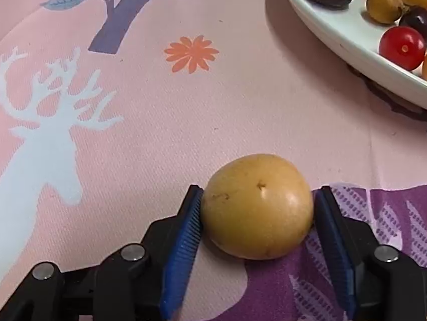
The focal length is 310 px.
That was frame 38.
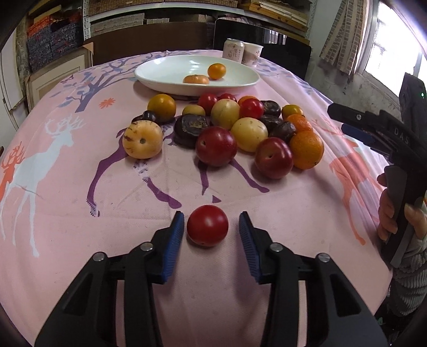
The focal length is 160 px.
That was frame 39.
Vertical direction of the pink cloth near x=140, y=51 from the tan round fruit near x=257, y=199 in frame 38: up
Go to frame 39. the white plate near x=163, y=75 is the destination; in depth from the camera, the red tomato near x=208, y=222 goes farther
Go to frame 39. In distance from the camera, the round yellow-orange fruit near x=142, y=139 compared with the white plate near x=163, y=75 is closer.
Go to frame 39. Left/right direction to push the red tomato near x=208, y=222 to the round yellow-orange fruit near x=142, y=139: left.
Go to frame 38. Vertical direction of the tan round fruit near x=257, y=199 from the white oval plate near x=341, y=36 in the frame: down
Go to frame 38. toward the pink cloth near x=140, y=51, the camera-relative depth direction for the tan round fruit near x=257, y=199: farther
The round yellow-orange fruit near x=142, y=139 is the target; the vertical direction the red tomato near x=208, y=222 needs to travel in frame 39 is up.
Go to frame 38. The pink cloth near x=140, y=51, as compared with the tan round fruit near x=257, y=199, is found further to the left in the image.
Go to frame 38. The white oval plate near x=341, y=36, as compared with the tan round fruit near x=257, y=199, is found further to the right in the image.
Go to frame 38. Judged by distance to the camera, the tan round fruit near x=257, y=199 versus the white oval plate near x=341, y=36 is closer.
